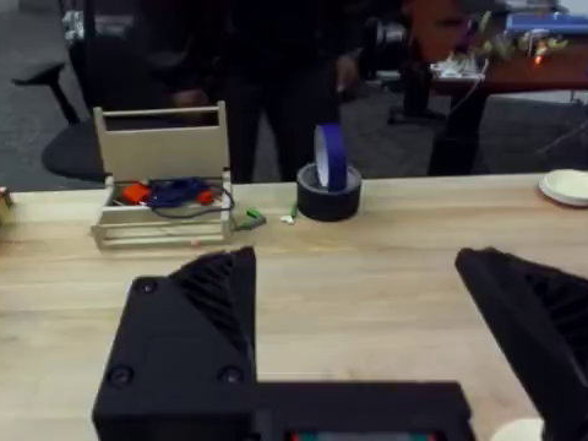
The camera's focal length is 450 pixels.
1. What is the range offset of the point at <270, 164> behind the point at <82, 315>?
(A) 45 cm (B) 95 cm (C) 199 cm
C
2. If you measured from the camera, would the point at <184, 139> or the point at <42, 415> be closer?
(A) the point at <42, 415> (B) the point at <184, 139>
A
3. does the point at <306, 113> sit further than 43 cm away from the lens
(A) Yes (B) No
A
